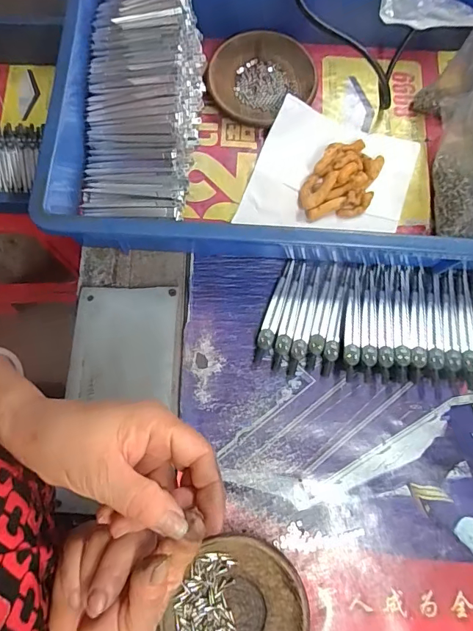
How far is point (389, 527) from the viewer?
363 mm

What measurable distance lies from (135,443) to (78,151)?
11.57 inches

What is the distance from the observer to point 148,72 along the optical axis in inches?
14.84

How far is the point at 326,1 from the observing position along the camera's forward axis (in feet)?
1.373

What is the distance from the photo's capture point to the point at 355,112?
445 mm

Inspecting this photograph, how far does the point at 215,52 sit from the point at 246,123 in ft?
0.285

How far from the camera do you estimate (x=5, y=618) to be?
21.7cm

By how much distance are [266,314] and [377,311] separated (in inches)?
4.09

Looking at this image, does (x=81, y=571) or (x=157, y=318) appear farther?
(x=157, y=318)

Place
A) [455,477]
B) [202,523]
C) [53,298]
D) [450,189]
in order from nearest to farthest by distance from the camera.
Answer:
[202,523] < [455,477] < [450,189] < [53,298]

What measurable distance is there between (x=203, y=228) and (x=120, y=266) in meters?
0.115

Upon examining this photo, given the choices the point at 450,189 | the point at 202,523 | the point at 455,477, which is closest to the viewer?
the point at 202,523

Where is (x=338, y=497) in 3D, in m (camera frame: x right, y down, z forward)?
(0.086, 0.156, 0.364)

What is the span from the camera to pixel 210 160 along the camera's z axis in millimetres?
423

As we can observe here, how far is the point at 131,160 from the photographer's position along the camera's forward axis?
38.6cm

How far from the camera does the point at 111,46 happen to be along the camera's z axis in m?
0.386

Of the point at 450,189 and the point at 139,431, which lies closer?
the point at 139,431

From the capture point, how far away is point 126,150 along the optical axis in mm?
388

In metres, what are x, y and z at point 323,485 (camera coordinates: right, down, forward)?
(0.074, 0.147, 0.365)

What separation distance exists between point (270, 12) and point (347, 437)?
17.12 inches

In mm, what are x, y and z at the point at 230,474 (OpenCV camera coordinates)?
(-7, 138, 362)

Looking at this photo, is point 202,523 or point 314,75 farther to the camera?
point 314,75

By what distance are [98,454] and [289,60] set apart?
432 millimetres
